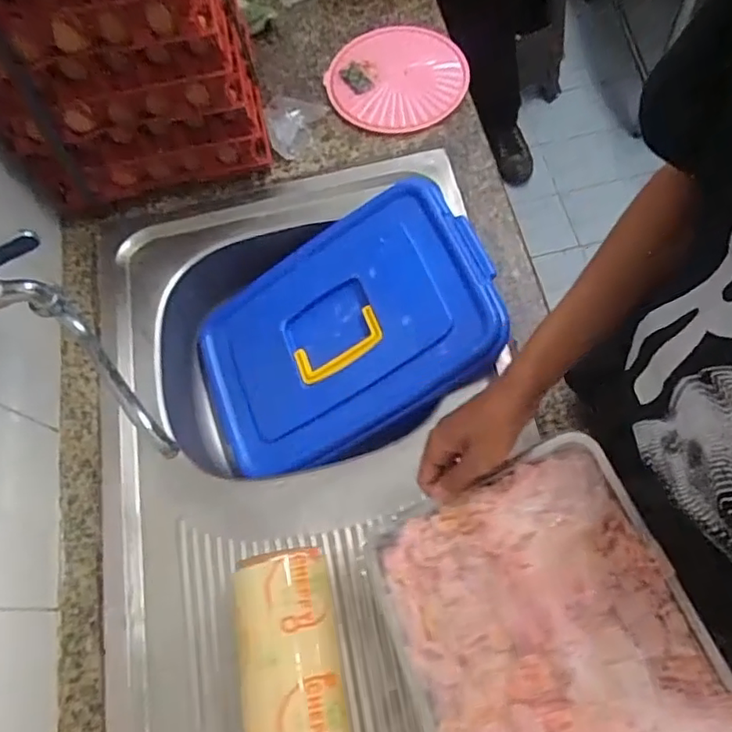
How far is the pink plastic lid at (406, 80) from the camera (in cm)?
89.0
